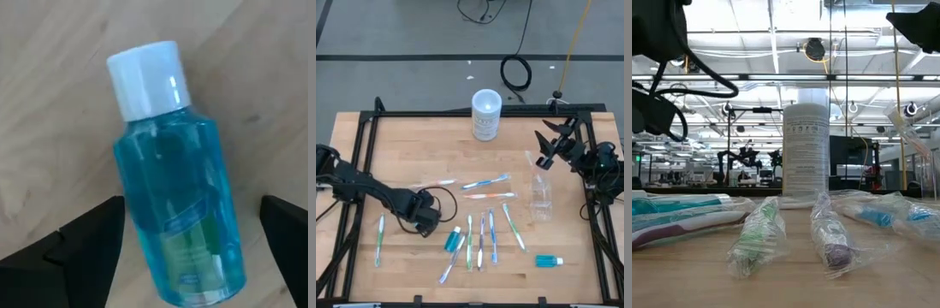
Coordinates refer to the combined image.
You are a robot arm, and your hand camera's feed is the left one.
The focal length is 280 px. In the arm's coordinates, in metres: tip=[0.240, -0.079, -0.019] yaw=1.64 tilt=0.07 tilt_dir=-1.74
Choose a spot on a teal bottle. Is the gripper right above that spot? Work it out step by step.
Teal bottle: pixel (177, 197)
Where the gripper would land: (192, 204)
Offset right in the image ≈ -0.005 m
Offset up in the image ≈ 0.015 m
Image right, in the arm's axes = (cos(yaw), sin(yaw)) = (cos(1.64), sin(1.64)) = (-0.069, 0.998)
Image up, in the arm's axes = (-sin(yaw), cos(yaw)) = (-0.998, -0.069)
Move = offset right · image right + offset up · image up = -0.005 · (-0.069, 0.998) + 0.015 · (-0.998, -0.069) = (-0.015, -0.006) m
Goal = tip + move = (0.240, -0.079) + (-0.015, -0.006) = (0.225, -0.085) m
Distance to move = √((-0.015)² + (-0.006)²) = 0.016 m
Lined up (within 0.02 m)? 0.016 < 0.02, so yes
